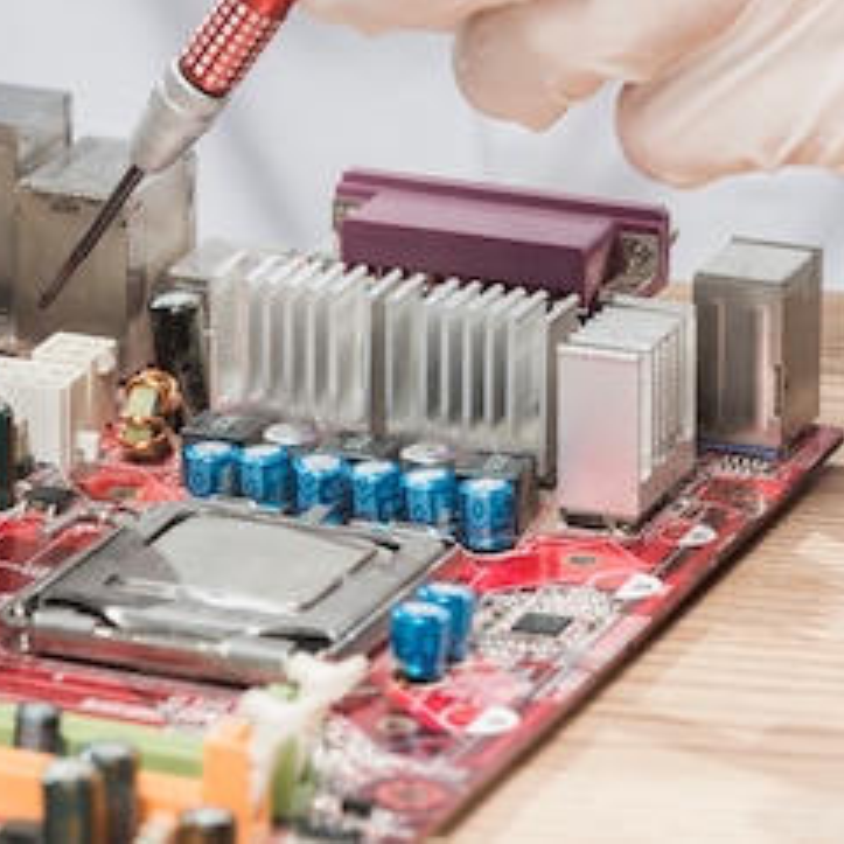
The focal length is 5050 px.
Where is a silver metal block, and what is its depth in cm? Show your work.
Pixel: (761, 344)
Endpoints: (754, 450), (765, 243)
Size in pixels = √((765 - 754)² + (450 - 243)²) = 207 px
True size ≈ 2.7 cm
Distance from the camera = focal length · true size / size in pixels = 5050 · 2.7 / 207 = 65.9 cm
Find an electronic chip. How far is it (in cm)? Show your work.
Pixel: (222, 593)
Endpoints: (1, 614), (446, 551)
Size in pixels = √((446 - 1)² + (614 - 551)²) = 449 px
True size ≈ 5.5 cm
Distance from the camera = focal length · true size / size in pixels = 5050 · 5.5 / 449 = 61.9 cm
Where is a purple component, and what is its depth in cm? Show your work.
Pixel: (499, 232)
Endpoints: (337, 215), (667, 253)
Size in pixels = √((667 - 337)² + (253 - 215)²) = 332 px
True size ≈ 4.5 cm
Distance from the camera = focal length · true size / size in pixels = 5050 · 4.5 / 332 = 68.4 cm
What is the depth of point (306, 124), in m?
0.804
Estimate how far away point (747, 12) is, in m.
0.660
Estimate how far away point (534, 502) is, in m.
0.651
